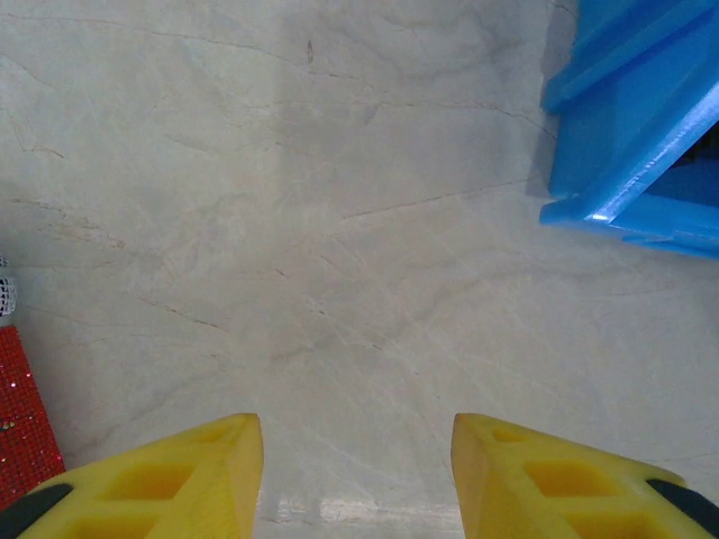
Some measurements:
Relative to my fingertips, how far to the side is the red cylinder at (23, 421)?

left 13.9cm

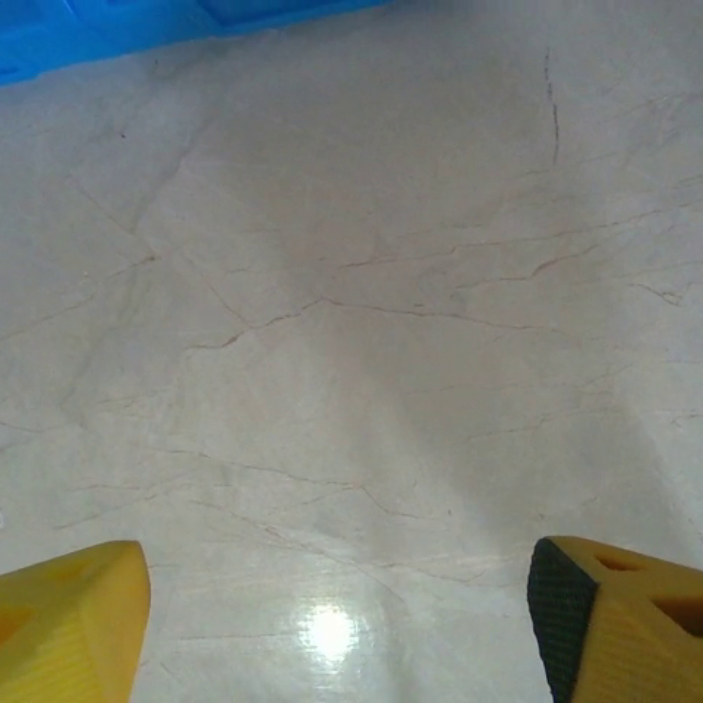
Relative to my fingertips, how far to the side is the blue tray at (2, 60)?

left 13.5cm

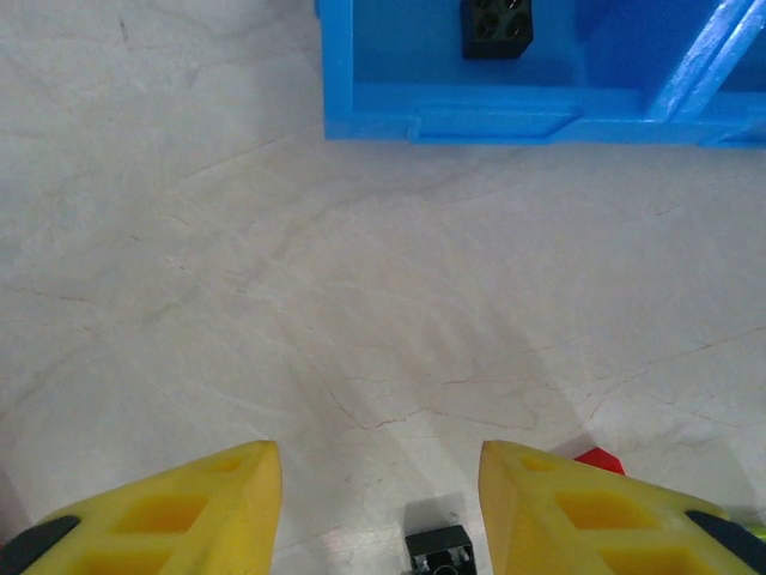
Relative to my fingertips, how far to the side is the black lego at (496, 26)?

right 6.0cm

